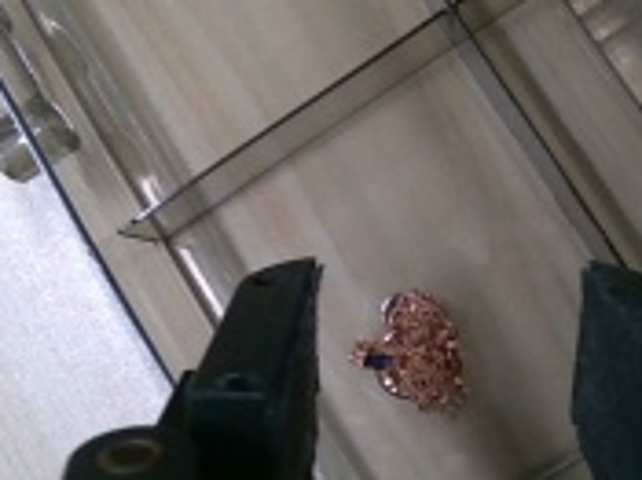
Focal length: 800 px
Checking: how far is the small rose-gold trinket seen at (420, 349) from my camera right now? Reply in plain English.
=> Judging by eye, the small rose-gold trinket seen at (420, 349) is 13.8 centimetres from the camera.
The spot at pixel (343, 203) — depth? Reply in plain English.
=> The z-distance from the camera to the spot at pixel (343, 203) is 14.6 centimetres.
how far away is the spot at pixel (456, 309) from the camera in this shot
Reply in plain English.
=> Relative to the camera, the spot at pixel (456, 309) sits at a depth of 14.1 centimetres.
how far away is the spot at pixel (75, 250) from the camera in this shot
Reply in plain English.
=> Looking through the camera, the spot at pixel (75, 250) is about 15.3 centimetres away.
Camera-to-spot at pixel (515, 137) range? Reply in plain English.
=> From where the picture was taken, the spot at pixel (515, 137) is about 14.1 centimetres away.
does the spot at pixel (104, 258) exceed 8 centimetres in distance from the camera
Yes or no?
=> Yes.
How far back from the lens is the spot at pixel (577, 448)? Reply in plain English.
=> Along the camera's viewing axis, the spot at pixel (577, 448) is 13.6 centimetres out.
